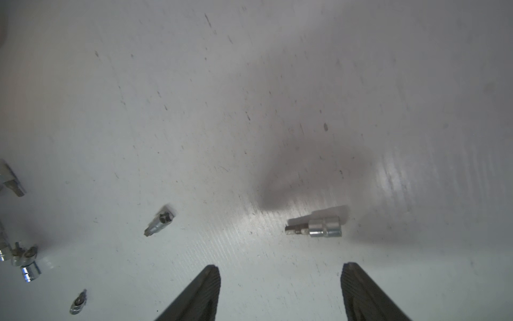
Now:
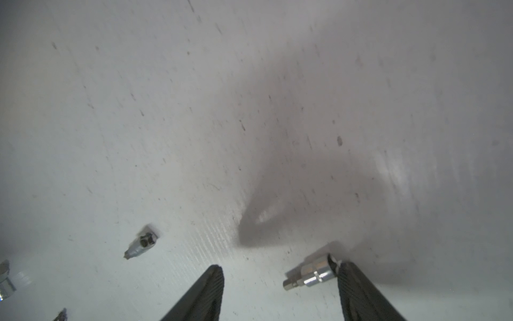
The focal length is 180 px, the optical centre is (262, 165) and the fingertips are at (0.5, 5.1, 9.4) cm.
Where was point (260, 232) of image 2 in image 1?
[262, 207]
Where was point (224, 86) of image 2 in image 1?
[233, 84]
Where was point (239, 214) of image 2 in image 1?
[244, 192]
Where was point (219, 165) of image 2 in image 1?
[228, 150]
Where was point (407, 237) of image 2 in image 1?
[383, 206]
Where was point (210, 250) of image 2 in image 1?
[219, 226]
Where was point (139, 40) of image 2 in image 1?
[166, 48]
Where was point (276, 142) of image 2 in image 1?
[275, 130]
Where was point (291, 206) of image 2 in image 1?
[287, 184]
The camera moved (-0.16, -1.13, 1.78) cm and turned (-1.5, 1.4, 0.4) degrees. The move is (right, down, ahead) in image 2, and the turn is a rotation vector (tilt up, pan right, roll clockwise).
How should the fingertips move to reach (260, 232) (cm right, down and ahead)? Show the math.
In image 1: (262, 207)
Lens distortion: small
Without the rotation = (262, 207) rotated by (1.5, -1.4, -0.4) degrees = (258, 202)
Parallax in y = 202 - 232 = -30 px
Pixels from centre = 202 - 165 = 37 px
Depth = (focal length × move down - pixels from centre × move ahead) / parallax = (180 × (-1.13) - 37 × 1.78) / (-30) = (-203.4 - 65.86) / (-30) = -269.26 / (-30) = 9.0 cm
Right of the camera ≈ -0.1 cm
Down from the camera ≈ 3.1 cm
From the fingertips = (right, down, depth) - fingertips = (-0.1, 3.1, 9.0) - (0.5, 5.1, 9.4) = (-0.6, -2.0, -0.4) cm
Between the fingers? no
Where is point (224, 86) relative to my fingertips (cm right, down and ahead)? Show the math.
In image 1: (233, 84)
Lens distortion: small
Without the rotation = (233, 84) rotated by (1.5, -1.4, -0.4) degrees = (227, 78)
Parallax in y = 78 - 86 = -8 px, too small to triangulate
Depth ≈ 7.9 cm
Right of the camera ≈ -1.7 cm
Down from the camera ≈ -3.2 cm
From the fingertips = (right, down, depth) - fingertips = (-1.7, -3.2, 7.9) - (0.5, 5.1, 9.4) = (-2.2, -8.3, -1.5) cm
Between the fingers? no
